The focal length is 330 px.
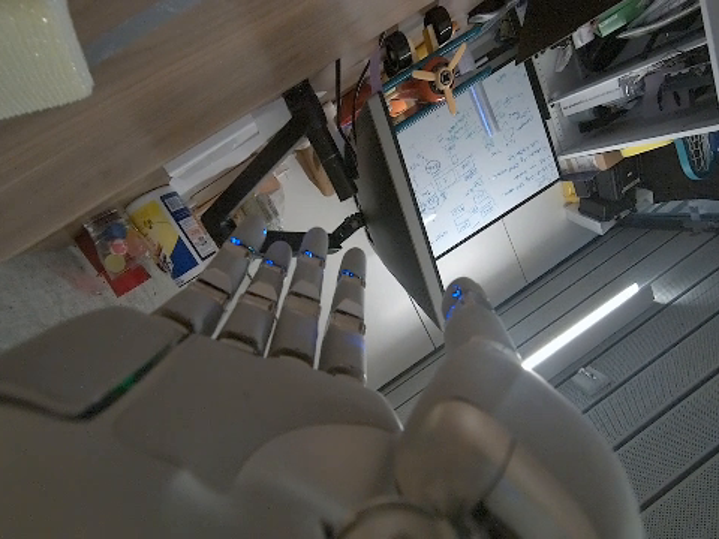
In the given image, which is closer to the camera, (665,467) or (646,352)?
(665,467)

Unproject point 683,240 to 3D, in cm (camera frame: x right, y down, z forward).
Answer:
(208.9, -17.3, 216.6)

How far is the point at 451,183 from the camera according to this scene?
85.77 inches

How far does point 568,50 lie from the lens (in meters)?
2.20

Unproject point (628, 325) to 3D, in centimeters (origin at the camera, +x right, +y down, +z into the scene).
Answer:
(148.8, 28.8, 184.8)

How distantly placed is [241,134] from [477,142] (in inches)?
78.94

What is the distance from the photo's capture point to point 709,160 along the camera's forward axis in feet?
5.75

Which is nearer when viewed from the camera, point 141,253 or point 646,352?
point 141,253

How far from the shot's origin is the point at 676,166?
2031mm

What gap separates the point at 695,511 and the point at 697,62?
1748mm

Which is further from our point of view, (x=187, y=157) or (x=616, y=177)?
(x=616, y=177)

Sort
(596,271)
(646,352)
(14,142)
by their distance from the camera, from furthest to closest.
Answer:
(596,271), (646,352), (14,142)

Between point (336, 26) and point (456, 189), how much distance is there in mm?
1970

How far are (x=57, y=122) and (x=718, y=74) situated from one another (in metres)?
2.08

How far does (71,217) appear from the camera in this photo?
40.4cm

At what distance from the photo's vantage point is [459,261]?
2.48m

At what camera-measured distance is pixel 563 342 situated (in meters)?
1.84

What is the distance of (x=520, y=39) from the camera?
0.86m

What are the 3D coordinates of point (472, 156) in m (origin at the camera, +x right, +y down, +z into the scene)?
(0.735, -0.679, 2.181)

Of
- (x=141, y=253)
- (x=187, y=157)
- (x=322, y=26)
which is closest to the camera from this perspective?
(x=322, y=26)

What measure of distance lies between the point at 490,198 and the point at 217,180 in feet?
6.37

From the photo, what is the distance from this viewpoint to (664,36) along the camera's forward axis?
1.70 metres

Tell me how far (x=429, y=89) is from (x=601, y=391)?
5.403ft
